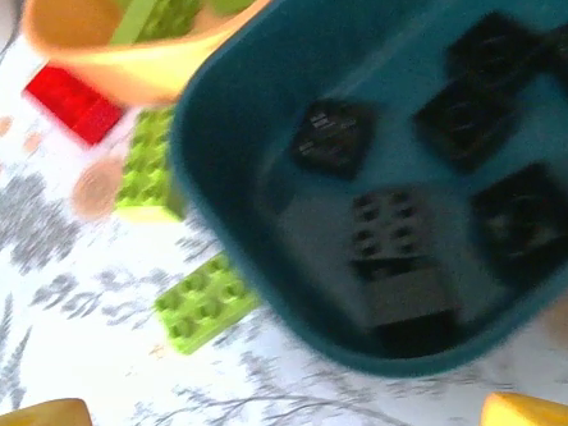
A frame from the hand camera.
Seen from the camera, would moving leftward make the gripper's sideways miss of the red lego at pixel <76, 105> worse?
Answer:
no
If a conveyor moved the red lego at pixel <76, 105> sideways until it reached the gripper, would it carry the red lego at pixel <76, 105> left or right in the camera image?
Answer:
right
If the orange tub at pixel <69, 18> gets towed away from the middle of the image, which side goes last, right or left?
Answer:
right
